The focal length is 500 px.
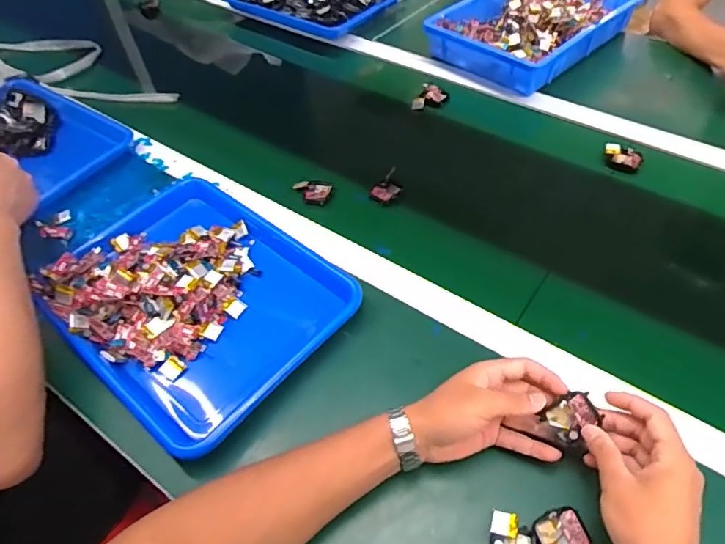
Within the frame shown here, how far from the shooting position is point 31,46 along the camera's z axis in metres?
1.00

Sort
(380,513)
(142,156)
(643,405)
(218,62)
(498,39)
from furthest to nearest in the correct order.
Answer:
(218,62), (498,39), (142,156), (380,513), (643,405)

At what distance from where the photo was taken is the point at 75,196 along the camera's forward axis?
0.74 meters

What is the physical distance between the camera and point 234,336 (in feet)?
1.86

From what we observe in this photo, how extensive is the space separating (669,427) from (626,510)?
0.229 feet

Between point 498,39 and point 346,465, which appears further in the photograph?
point 498,39

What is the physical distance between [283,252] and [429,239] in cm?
18.4

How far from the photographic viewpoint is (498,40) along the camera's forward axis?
2.892 feet

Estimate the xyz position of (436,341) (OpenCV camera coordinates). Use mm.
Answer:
(81, 75, 542)

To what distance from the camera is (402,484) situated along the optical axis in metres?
0.46

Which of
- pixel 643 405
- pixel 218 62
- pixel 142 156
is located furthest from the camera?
pixel 218 62

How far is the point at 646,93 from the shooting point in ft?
2.67

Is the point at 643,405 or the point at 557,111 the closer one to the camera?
the point at 643,405

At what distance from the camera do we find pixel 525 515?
426 mm

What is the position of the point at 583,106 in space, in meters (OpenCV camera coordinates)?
(0.362, -0.270, 0.803)

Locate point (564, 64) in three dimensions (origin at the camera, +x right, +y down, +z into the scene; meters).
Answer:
(0.335, -0.345, 0.817)

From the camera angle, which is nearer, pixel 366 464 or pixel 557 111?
pixel 366 464

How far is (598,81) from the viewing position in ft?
2.76

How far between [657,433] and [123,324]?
20.77 inches

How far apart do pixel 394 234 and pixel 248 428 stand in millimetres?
284

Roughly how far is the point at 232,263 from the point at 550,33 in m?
0.65

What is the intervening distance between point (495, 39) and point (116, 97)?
67.2 centimetres

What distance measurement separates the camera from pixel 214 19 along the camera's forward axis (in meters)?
1.23
